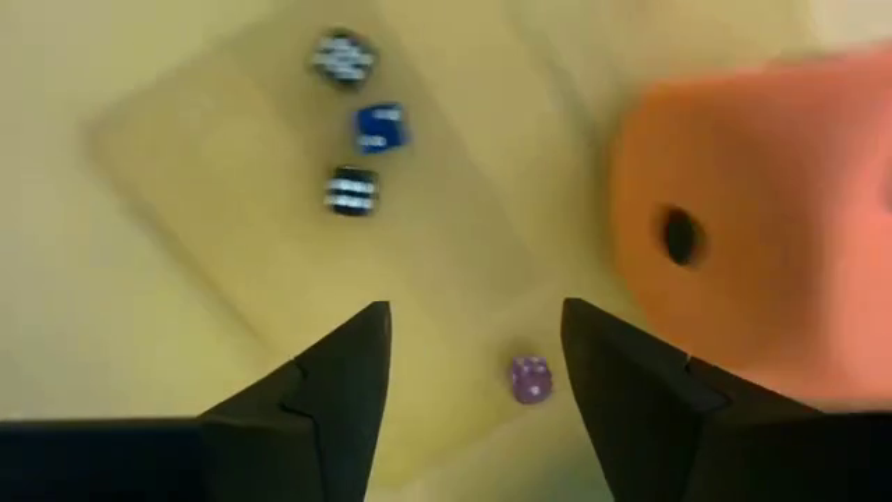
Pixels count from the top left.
To move the view from the tiny purple die at pixel column 531, row 374 over to the small blue die at pixel column 382, row 137, should the frame pan right or left? left
Would a rightward swipe starting at the small black die at pixel column 344, row 56, as seen by the camera, head toward the tiny purple die at pixel column 531, row 374? yes
